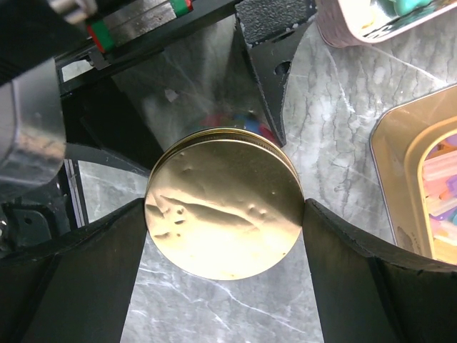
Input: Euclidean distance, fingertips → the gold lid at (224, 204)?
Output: 0.5 in.
